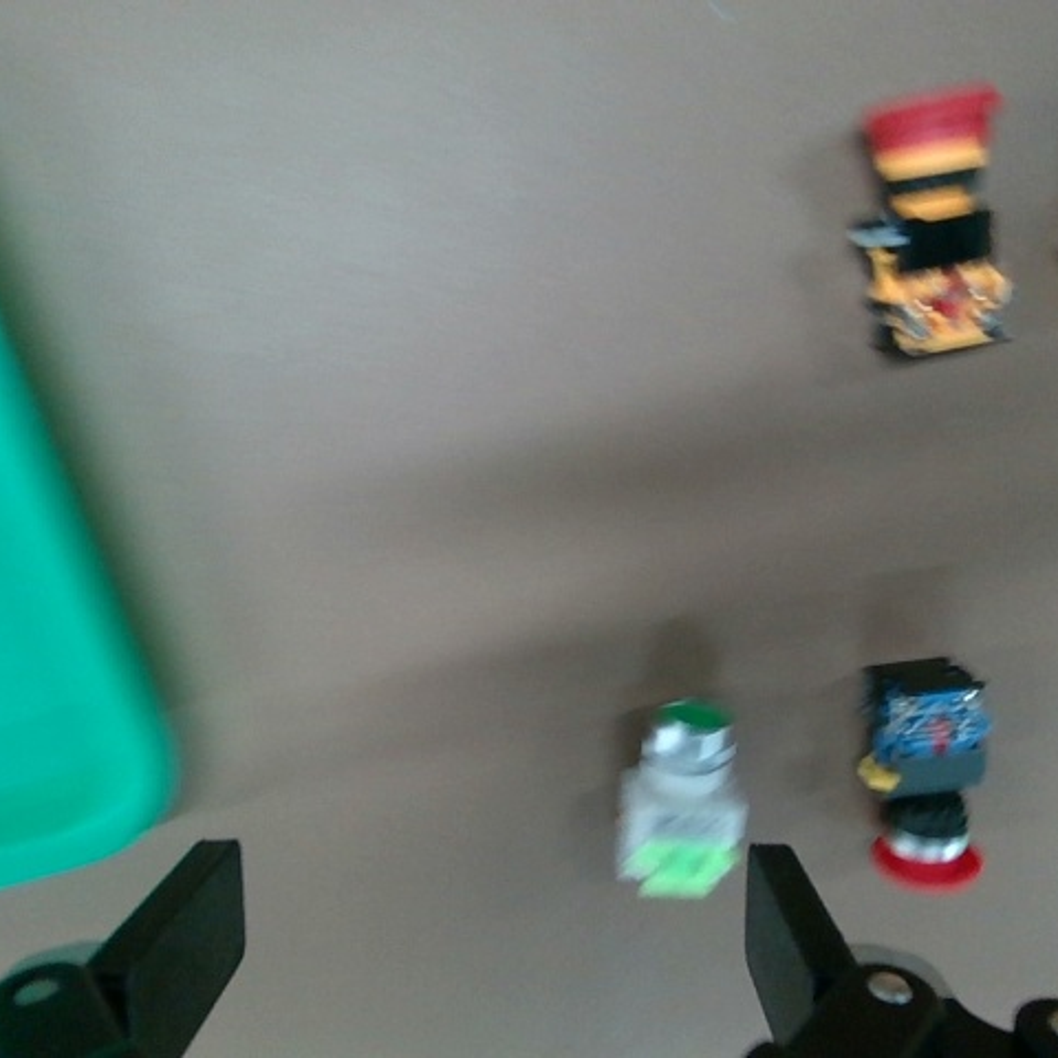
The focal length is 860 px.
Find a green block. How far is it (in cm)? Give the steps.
Pixel: (682, 805)
Edge pixels: (619, 794), (745, 802)
Apparent span = √((745 − 619)² + (802 − 794)²) = 126 px
Physical span ≈ 4.6 cm
Depth = focal length × physical span ÷ apparent span = 860 × 4.6 ÷ 126 = 31.4 cm
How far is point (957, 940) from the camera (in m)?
0.355
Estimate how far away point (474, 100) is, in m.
0.261
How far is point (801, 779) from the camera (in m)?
0.330
